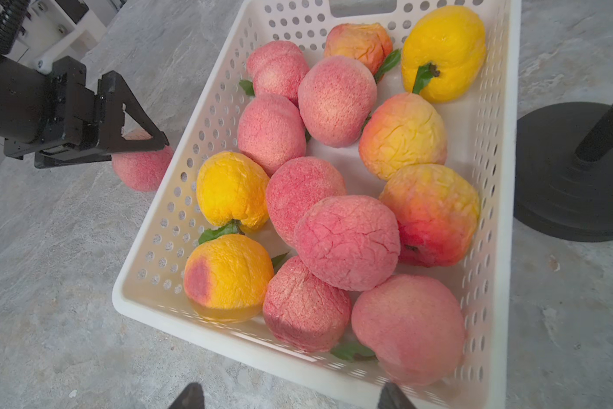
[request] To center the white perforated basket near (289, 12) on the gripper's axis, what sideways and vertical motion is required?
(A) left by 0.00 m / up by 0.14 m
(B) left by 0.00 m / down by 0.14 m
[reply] A
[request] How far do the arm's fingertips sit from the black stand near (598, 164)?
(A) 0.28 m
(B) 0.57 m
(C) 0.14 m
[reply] A
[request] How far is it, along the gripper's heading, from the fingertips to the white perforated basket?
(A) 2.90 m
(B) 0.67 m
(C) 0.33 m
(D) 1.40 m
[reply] C
